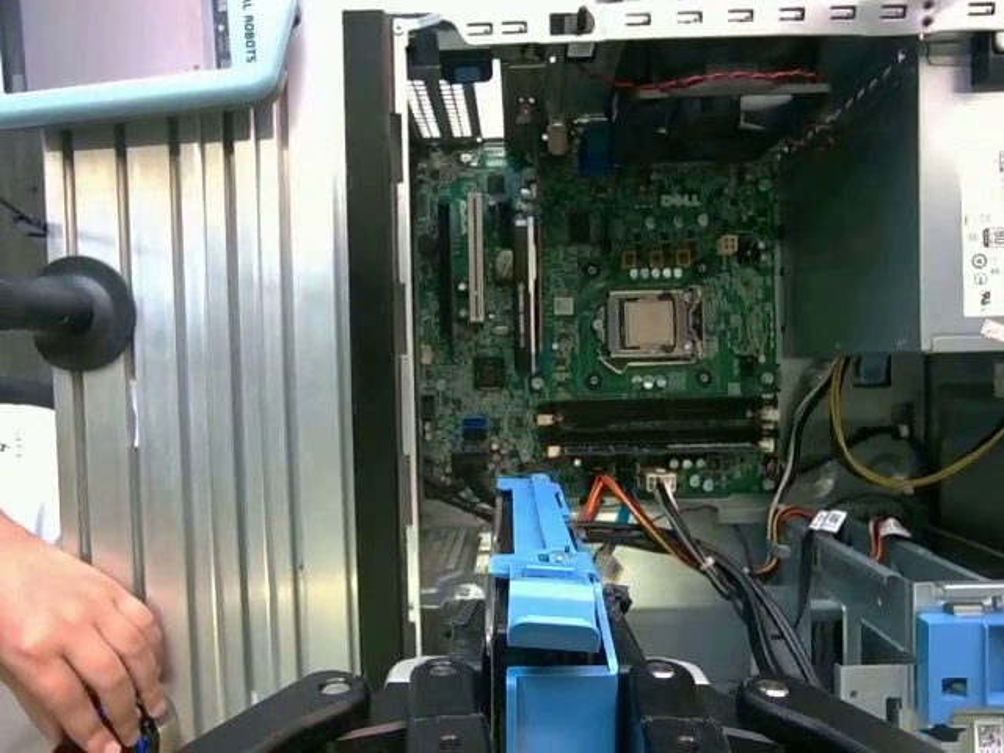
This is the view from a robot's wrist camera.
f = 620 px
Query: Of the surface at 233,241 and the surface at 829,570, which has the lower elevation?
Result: the surface at 233,241
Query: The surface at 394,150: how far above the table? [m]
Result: about 0.17 m
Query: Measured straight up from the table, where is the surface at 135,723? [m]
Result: about 0.04 m
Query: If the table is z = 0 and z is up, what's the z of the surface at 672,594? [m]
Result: about 0.00 m
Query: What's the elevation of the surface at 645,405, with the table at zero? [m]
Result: about 0.02 m
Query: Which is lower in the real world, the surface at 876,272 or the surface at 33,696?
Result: the surface at 33,696
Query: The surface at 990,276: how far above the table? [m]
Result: about 0.15 m
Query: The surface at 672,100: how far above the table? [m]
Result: about 0.15 m
